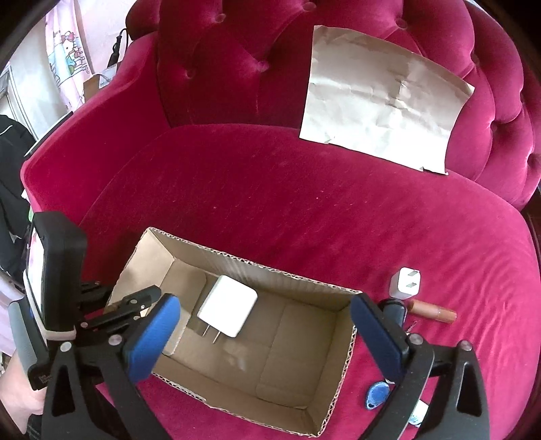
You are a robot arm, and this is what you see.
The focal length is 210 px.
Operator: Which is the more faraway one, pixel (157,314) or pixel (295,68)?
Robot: pixel (295,68)
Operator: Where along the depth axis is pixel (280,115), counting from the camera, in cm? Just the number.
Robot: 38.1
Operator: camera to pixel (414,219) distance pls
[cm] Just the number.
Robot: 23.9
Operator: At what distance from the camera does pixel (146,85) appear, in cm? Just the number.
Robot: 35.4
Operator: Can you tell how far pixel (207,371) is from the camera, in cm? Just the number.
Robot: 16.9
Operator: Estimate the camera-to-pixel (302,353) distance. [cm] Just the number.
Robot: 17.4
